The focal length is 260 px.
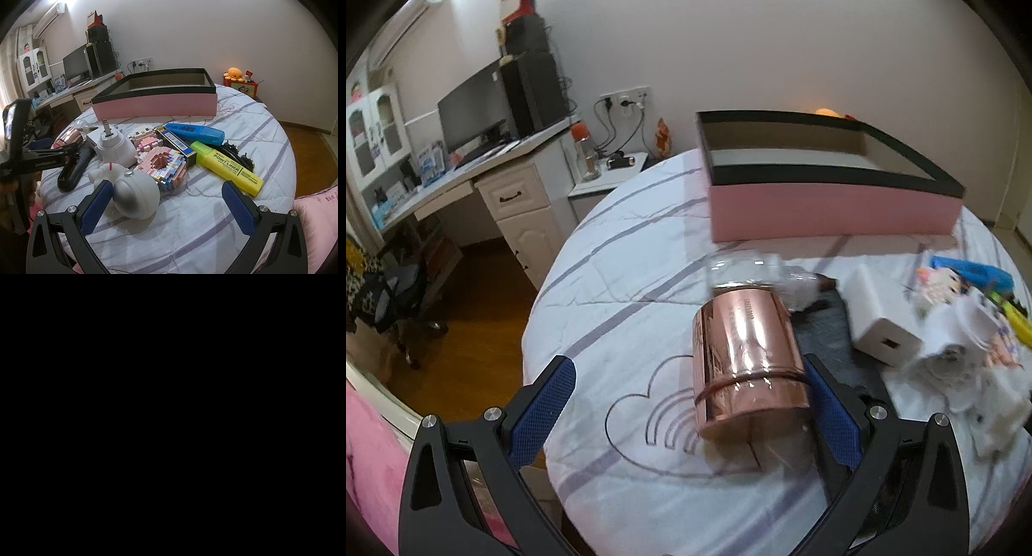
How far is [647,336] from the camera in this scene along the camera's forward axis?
14.0cm

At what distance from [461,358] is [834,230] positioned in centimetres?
155.5

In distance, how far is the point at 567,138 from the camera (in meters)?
0.926

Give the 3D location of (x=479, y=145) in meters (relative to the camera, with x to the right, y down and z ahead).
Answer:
(-1.142, -0.762, 1.002)

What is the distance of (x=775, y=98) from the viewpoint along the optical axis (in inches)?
39.36

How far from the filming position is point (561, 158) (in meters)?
0.916

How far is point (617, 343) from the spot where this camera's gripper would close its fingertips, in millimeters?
36

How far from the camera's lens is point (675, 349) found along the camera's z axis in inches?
5.19

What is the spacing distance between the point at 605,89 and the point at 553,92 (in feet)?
0.872

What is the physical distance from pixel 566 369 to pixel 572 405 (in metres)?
0.027

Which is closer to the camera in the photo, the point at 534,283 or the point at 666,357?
the point at 666,357

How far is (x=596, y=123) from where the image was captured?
109.9 cm

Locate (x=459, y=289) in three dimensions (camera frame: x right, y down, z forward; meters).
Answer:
(-1.559, 0.057, 1.366)

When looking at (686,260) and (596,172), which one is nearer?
(686,260)

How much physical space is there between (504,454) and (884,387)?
0.490 ft

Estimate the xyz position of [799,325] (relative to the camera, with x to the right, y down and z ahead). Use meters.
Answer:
(0.060, 0.023, 0.125)

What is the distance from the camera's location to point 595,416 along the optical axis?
10.9cm

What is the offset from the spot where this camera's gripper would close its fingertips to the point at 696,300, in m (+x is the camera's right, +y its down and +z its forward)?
(0.009, -0.023, 0.024)

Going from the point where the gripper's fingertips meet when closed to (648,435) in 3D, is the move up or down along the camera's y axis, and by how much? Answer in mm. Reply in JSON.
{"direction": "down", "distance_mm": 33}

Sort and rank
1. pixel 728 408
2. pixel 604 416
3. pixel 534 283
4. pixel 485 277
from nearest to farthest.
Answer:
pixel 728 408 < pixel 604 416 < pixel 534 283 < pixel 485 277

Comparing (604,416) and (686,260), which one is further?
(686,260)

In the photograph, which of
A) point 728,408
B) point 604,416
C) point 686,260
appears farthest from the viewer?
point 686,260

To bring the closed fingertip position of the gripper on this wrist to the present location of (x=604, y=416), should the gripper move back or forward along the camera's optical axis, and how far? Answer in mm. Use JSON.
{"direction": "back", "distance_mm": 22}

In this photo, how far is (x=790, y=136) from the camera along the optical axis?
0.329 metres

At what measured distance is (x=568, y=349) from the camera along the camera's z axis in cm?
13.8

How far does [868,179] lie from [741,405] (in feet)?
0.607

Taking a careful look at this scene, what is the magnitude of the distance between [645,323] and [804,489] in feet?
0.387
